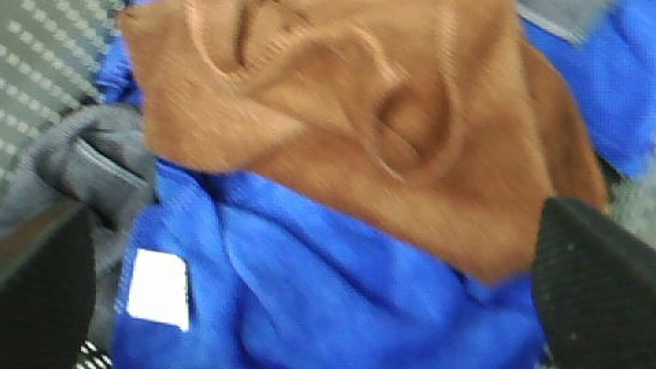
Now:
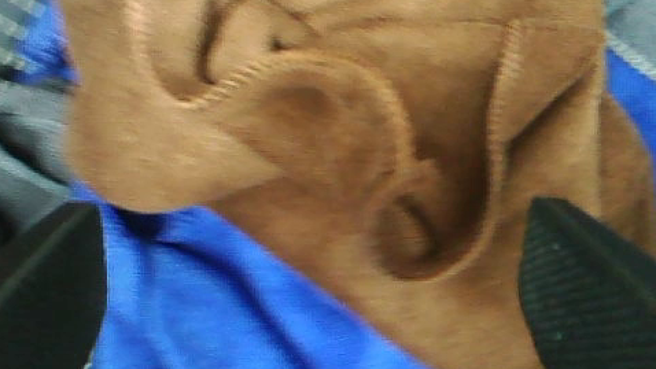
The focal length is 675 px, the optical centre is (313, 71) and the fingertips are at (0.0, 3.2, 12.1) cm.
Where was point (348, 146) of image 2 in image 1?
[350, 91]
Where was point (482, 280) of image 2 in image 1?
[464, 184]
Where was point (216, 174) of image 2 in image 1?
[259, 135]
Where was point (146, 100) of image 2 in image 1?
[202, 88]
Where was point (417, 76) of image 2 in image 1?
[388, 40]
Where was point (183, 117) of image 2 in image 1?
[231, 95]
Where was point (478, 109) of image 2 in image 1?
[434, 55]
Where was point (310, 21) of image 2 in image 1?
[308, 16]
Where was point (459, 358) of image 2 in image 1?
[459, 249]
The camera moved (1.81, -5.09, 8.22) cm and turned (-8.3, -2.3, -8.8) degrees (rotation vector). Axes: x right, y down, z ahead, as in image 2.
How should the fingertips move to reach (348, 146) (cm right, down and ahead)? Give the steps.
In image 1: (350, 91)
Lens distortion: small
Corrected for the turn = (350, 91) rotated by (8.3, 2.3, 8.8) degrees = (381, 1)
Parallax in y = 1 - 146 = -145 px
Pixels from centre = 1 - 71 = -70 px
Depth = (focal length * move down - pixels from centre * move ahead) / parallax = (675 * (-5.09) - (-70) * 8.22) / (-145) = (-3435.75 - (-575.4)) / (-145) = -2860.35 / (-145) = 19.7 cm
Right of the camera = (x - centre x) * depth / focal length = (348 - 313) * 19.7 / 675 = 1.0 cm
Down from the camera = (y - centre y) * depth / focal length = (146 - 71) * 19.7 / 675 = 2.2 cm
Offset = (right, down, depth) - fingertips = (1.0, 2.2, 19.7) - (0.0, 3.2, 12.1) = (1.0, -1.0, 7.6) cm
Between the fingers? no
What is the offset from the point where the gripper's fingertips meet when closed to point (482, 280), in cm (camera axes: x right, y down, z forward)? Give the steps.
In image 1: (464, 184)
Lens distortion: small
Corrected for the turn = (464, 184) rotated by (8.3, 2.3, 8.8) degrees = (478, 110)
Parallax in y = 110 - 280 = -170 px
Pixels from centre = 110 - 71 = 39 px
Depth = (focal length * move down - pixels from centre * move ahead) / parallax = (675 * (-5.09) - 39 * 8.22) / (-170) = (-3435.75 - 320.58) / (-170) = -3756.33 / (-170) = 22.1 cm
Right of the camera = (x - centre x) * depth / focal length = (482 - 313) * 22.1 / 675 = 5.5 cm
Down from the camera = (y - centre y) * depth / focal length = (280 - 71) * 22.1 / 675 = 6.8 cm
Offset = (right, down, depth) - fingertips = (5.5, 6.8, 22.1) - (0.0, 3.2, 12.1) = (5.5, 3.6, 10.0) cm
Between the fingers? no
